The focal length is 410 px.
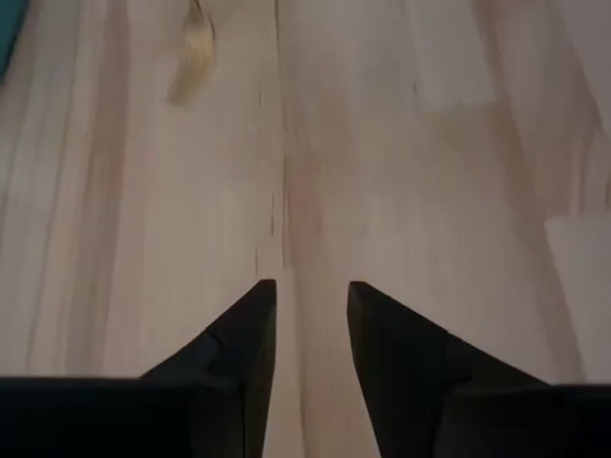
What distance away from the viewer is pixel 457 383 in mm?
59

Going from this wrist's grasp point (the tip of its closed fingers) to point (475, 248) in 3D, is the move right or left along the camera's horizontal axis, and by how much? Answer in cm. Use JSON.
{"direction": "right", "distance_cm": 8.9}

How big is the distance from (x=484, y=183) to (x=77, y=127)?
278 mm

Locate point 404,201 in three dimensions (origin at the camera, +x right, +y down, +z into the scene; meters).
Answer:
(0.057, -0.016, 0.244)

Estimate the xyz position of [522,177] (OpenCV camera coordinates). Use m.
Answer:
(0.123, -0.029, 0.241)

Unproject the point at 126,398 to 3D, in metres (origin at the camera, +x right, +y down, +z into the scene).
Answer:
(-0.015, 0.014, 0.033)

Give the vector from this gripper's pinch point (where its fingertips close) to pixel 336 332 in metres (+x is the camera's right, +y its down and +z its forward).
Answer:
(0.013, 0.036, 0.113)

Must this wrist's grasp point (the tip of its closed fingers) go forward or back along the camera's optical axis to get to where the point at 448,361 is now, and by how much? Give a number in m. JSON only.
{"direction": "back", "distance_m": 0.044}

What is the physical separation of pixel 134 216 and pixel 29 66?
0.575 feet

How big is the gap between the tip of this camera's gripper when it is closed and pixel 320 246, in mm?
131

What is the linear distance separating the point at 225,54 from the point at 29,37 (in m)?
0.177

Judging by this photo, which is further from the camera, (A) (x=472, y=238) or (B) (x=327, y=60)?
(B) (x=327, y=60)

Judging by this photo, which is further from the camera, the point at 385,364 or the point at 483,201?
the point at 483,201

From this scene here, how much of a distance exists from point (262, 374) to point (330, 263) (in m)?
0.160

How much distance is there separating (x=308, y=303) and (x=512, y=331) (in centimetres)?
10.5

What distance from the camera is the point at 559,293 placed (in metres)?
0.217

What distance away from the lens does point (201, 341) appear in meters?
0.070

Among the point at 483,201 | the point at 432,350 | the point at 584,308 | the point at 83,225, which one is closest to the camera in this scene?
the point at 432,350

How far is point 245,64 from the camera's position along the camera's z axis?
0.292 meters

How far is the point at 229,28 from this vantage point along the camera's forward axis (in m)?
0.305

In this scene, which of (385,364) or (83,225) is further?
(83,225)

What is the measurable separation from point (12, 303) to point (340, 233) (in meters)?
0.212

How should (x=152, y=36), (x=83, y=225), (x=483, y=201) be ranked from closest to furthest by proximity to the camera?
(x=483, y=201)
(x=83, y=225)
(x=152, y=36)

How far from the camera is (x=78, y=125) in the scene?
11.48 inches

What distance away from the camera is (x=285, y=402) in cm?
21.3

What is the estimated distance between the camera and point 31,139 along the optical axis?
0.292 meters

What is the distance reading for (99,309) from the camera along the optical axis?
9.51 inches
